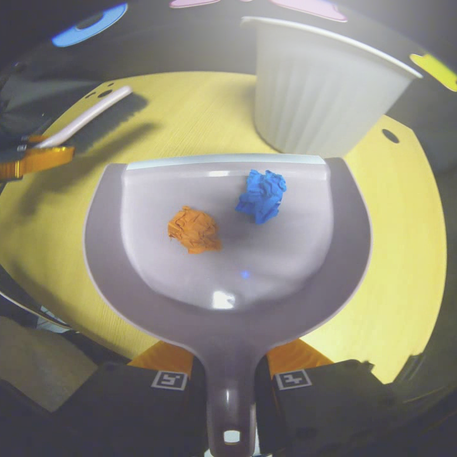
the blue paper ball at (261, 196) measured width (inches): 1.2
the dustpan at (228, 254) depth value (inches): 5.9
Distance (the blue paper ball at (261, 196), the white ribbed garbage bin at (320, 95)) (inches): 5.3
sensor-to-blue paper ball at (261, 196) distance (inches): 5.9
